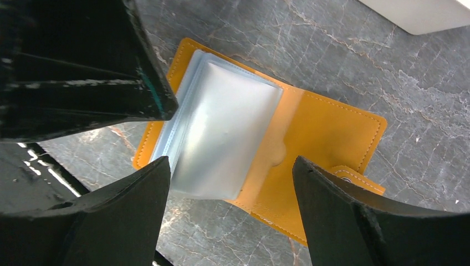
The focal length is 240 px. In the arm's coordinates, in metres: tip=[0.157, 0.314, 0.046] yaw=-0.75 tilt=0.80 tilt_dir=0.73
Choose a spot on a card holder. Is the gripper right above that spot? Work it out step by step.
Card holder: at (213, 134)
Spot straight below the gripper: (227, 152)
Error right in the picture ≈ -0.011 m
Error up in the picture ≈ 0.015 m
Picture right, in the arm's axes = (cos(yaw), sin(yaw)) = (cos(-0.75), sin(-0.75)) = (0.732, -0.682)
Picture up, in the arm's axes = (-sin(yaw), cos(yaw)) = (0.682, 0.732)
Move = error right × picture right + error up × picture up = -0.011 × (0.732, -0.682) + 0.015 × (0.682, 0.732) = (0.002, 0.018) m
New position = tip + move = (0.157, 0.314) + (0.002, 0.018) = (0.159, 0.332) m
Length of the move = √(0.002² + 0.018²) = 0.018 m
Lined up (within 0.02 m)? 0.018 < 0.02, so yes
